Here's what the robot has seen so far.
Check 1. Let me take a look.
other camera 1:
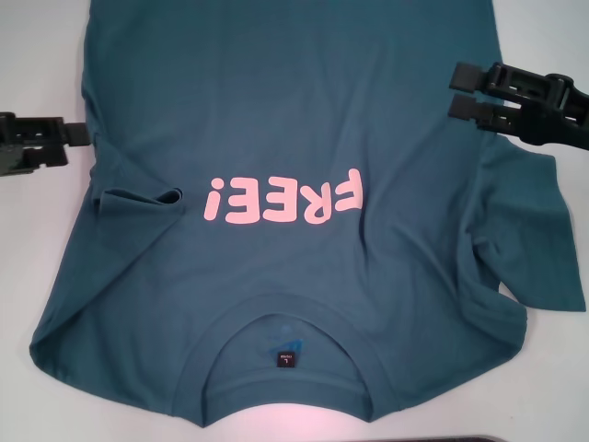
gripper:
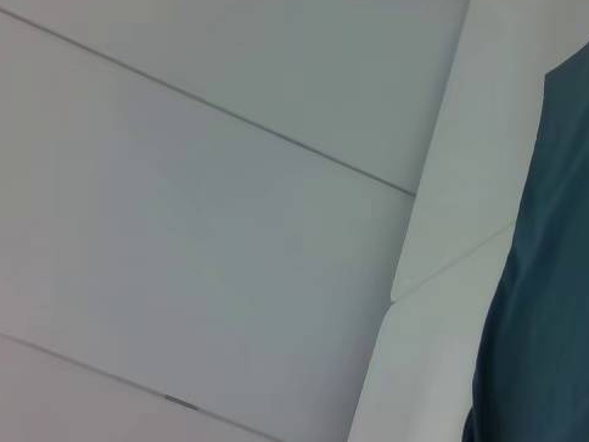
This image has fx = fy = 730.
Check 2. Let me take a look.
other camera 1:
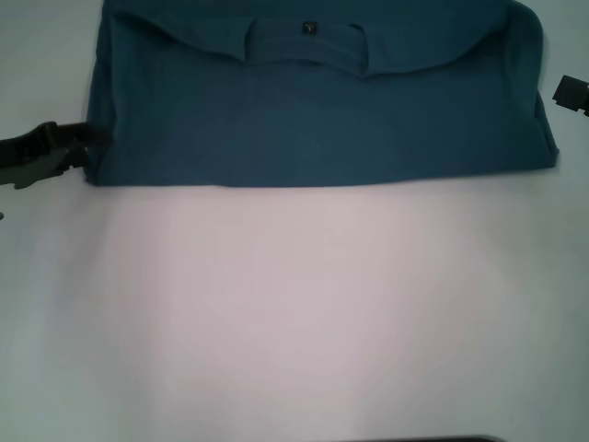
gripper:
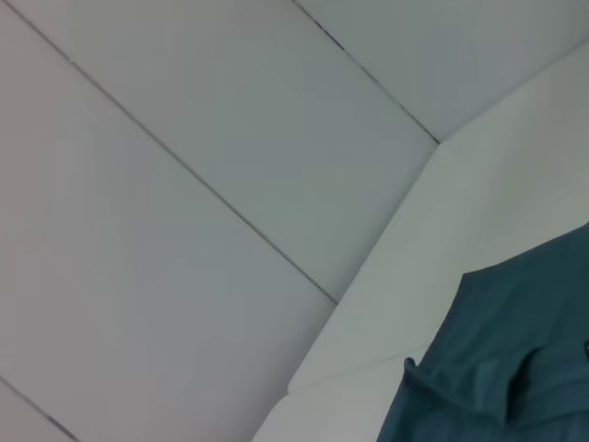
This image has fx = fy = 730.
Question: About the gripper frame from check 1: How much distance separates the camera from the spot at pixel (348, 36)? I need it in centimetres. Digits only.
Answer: 116.1

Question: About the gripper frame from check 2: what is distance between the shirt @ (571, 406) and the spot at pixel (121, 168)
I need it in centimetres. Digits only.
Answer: 79.3

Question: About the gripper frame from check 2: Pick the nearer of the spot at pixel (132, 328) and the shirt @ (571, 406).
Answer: shirt @ (571, 406)

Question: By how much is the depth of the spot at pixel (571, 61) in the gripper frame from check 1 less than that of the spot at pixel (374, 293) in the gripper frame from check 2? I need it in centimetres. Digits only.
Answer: 33.7

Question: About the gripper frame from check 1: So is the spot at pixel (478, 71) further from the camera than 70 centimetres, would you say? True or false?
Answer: true

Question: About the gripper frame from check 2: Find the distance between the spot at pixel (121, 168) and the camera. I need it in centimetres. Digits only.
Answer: 112.0

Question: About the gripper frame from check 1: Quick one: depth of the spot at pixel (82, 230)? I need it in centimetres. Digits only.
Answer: 99.4

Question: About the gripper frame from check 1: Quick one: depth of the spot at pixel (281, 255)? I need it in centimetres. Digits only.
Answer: 103.5

